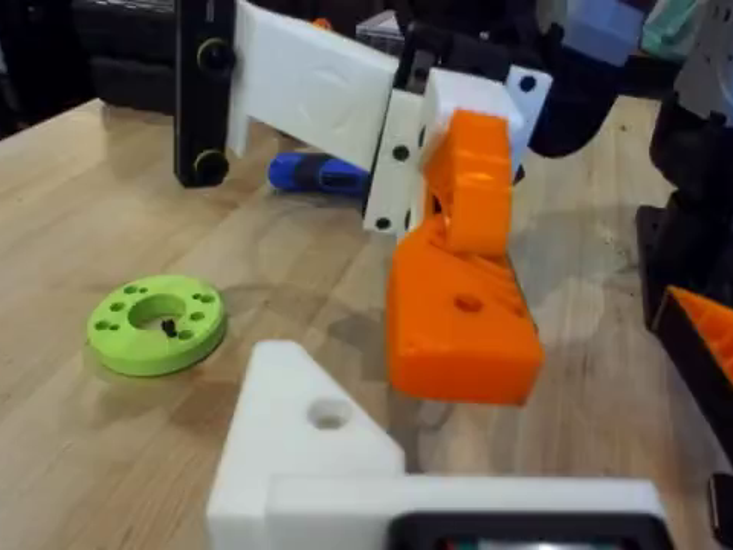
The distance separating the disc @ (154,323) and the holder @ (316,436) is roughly 32 centimetres.
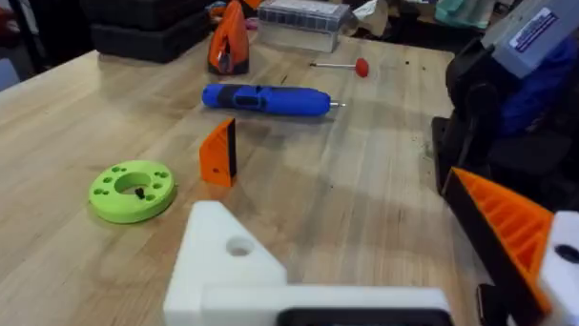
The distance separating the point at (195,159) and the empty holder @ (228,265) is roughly 35 centimetres.
